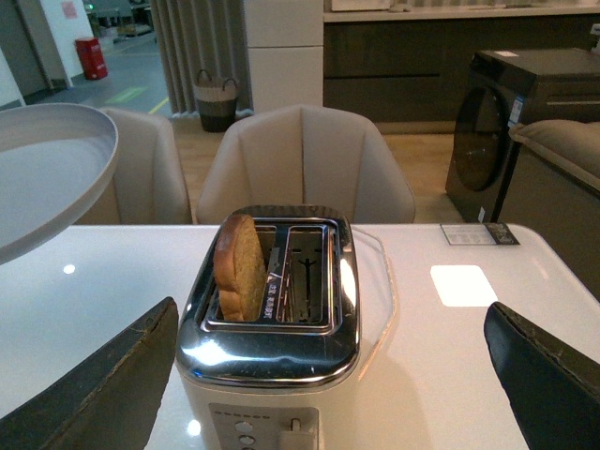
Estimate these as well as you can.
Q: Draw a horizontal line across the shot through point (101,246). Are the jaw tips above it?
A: No.
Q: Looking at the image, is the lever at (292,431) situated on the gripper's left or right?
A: That's left.
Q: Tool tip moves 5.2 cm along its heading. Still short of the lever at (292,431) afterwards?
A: Yes.
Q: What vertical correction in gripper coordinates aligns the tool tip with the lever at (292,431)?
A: The gripper should go 21.3 cm down.
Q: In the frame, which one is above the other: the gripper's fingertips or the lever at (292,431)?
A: The gripper's fingertips appear above the lever at (292,431) in the frame.
